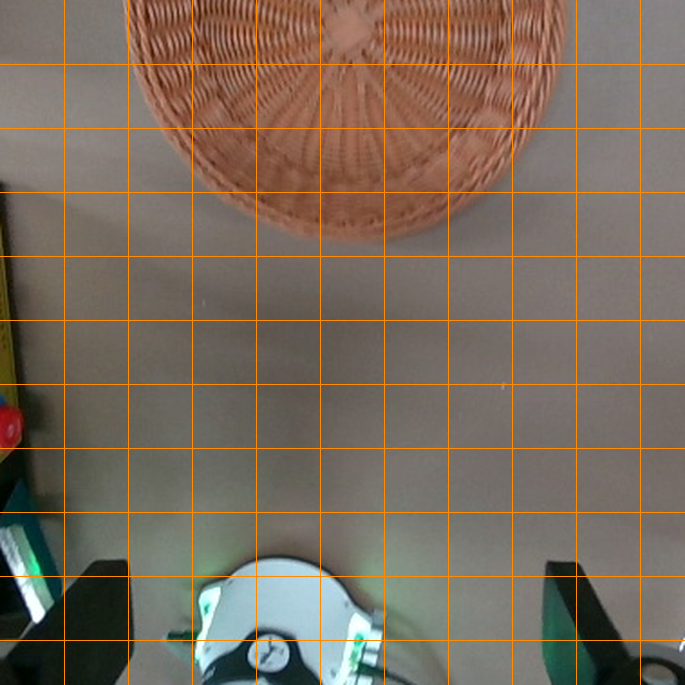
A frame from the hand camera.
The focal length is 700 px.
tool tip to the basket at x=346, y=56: 44.0 cm
